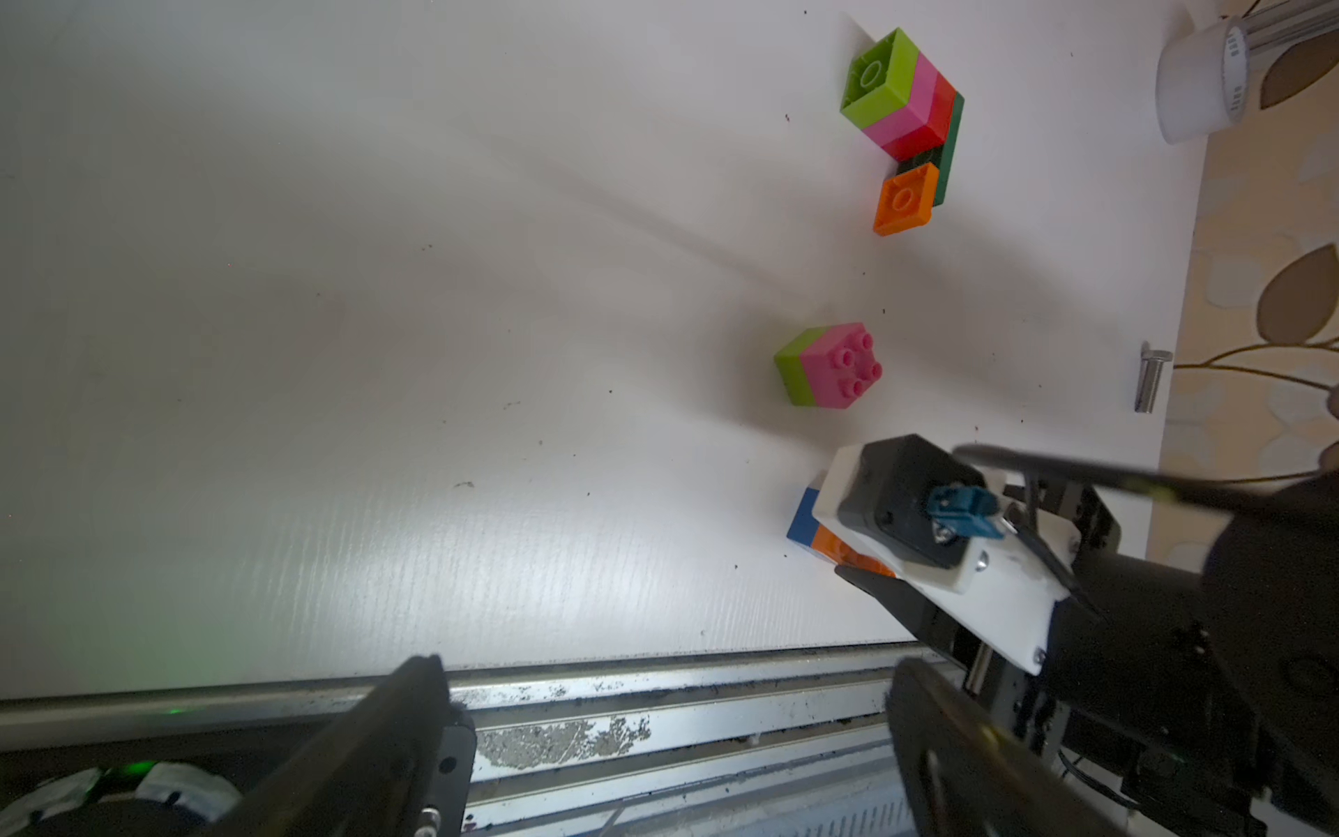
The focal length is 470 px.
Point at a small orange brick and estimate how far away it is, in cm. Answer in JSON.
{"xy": [909, 190], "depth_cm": 27.8}
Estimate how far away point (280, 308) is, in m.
0.16
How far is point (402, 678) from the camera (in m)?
0.08
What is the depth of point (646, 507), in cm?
22.9
